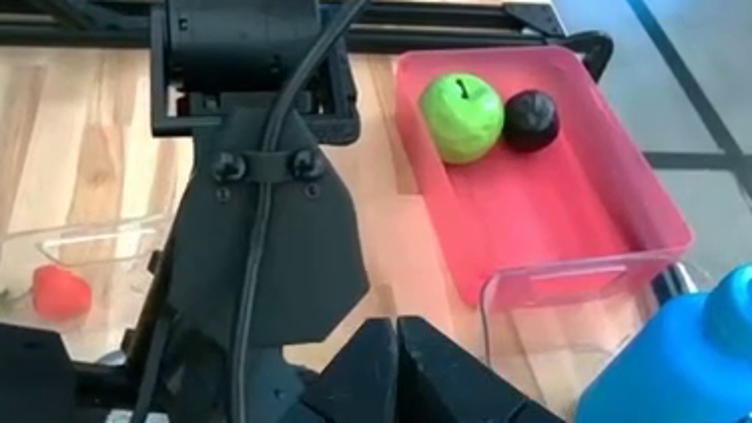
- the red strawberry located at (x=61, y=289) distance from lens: 47 centimetres
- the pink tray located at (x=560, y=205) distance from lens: 61 centimetres
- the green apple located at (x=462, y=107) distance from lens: 57 centimetres
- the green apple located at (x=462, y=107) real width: 7 centimetres
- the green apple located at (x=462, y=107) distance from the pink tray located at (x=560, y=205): 13 centimetres
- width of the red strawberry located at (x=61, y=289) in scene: 4 centimetres
